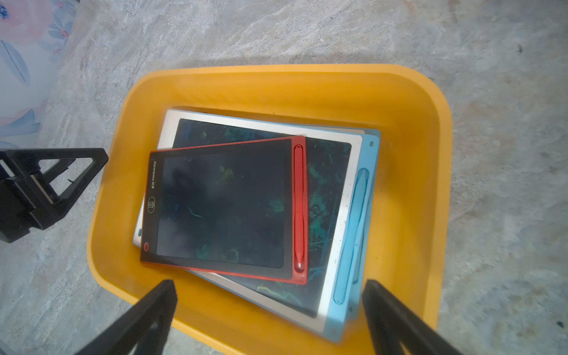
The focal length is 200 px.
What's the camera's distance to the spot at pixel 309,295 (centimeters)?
19.8 cm
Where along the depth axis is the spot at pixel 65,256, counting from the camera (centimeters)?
35.6 cm
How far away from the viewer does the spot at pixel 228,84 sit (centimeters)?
23.8 cm
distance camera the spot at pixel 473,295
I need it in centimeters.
18.5 cm
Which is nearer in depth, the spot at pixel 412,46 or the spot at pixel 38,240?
The spot at pixel 412,46
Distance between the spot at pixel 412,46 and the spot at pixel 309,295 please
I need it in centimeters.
28.4 cm
